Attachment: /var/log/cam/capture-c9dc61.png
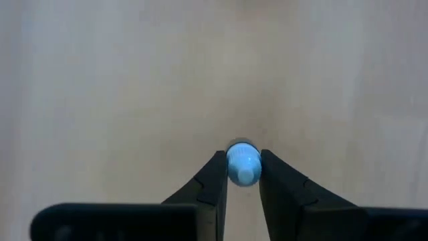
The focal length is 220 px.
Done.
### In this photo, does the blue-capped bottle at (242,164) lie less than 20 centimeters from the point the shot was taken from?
yes

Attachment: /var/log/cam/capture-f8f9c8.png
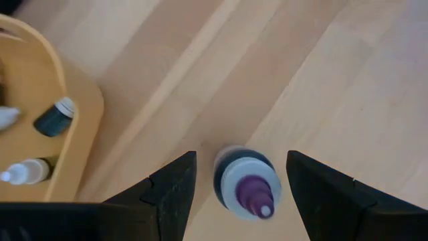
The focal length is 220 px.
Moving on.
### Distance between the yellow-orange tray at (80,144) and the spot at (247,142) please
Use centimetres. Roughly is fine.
13

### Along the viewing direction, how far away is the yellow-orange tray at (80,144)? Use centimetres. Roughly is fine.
15

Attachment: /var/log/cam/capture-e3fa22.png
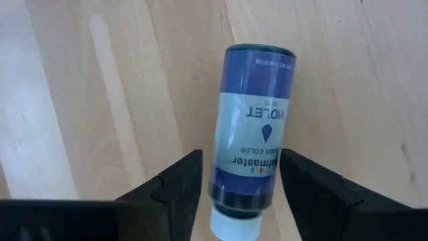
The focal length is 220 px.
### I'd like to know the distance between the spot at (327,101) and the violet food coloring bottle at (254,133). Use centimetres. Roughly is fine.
6

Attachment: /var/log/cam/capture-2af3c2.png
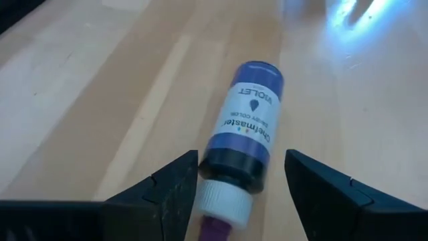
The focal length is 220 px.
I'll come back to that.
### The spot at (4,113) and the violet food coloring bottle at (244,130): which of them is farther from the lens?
spot at (4,113)

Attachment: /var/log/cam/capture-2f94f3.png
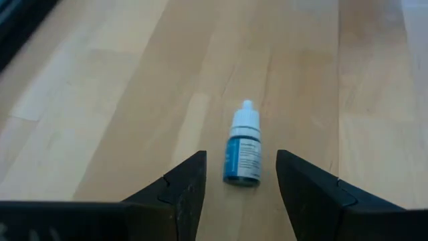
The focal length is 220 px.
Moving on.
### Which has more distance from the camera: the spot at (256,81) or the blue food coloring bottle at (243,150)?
spot at (256,81)

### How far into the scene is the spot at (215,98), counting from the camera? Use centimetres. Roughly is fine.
14

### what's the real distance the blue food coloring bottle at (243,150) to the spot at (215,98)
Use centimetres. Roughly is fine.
4

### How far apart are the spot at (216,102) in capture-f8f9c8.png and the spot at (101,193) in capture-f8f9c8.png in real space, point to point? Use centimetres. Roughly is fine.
13

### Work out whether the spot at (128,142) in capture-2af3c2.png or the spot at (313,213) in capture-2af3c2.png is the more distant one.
spot at (128,142) in capture-2af3c2.png

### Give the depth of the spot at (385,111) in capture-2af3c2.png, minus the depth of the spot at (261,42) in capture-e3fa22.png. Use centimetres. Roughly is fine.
5

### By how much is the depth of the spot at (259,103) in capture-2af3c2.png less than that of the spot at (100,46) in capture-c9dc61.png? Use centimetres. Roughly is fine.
4

